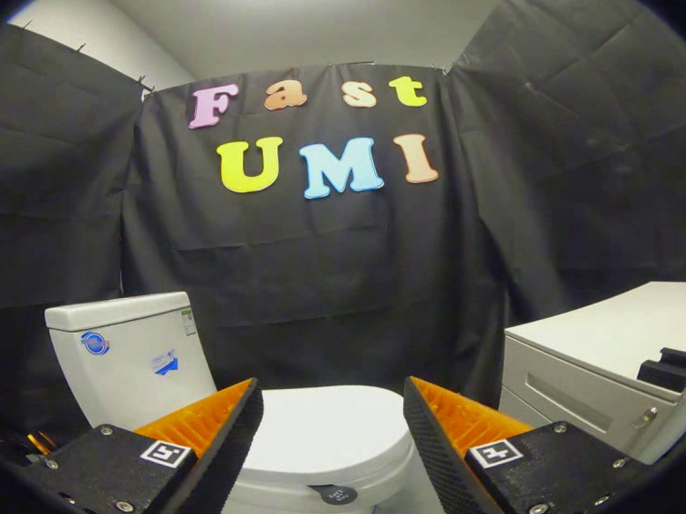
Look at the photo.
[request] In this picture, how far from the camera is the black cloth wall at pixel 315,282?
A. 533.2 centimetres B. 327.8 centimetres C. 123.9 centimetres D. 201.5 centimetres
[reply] C. 123.9 centimetres
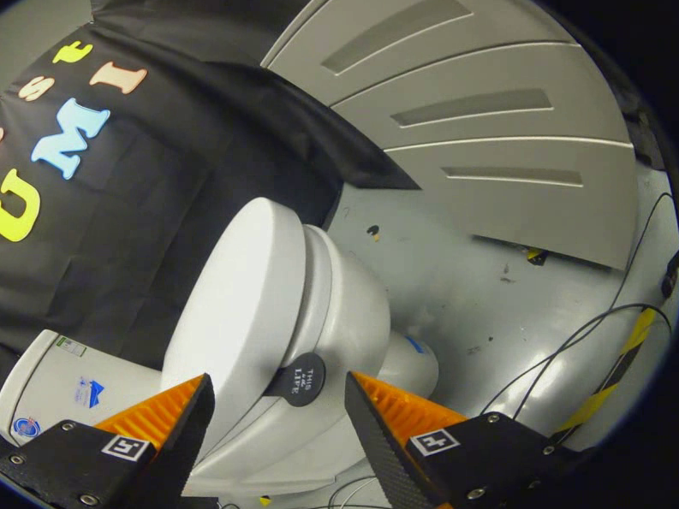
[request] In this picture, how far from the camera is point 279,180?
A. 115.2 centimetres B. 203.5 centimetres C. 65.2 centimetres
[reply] A. 115.2 centimetres
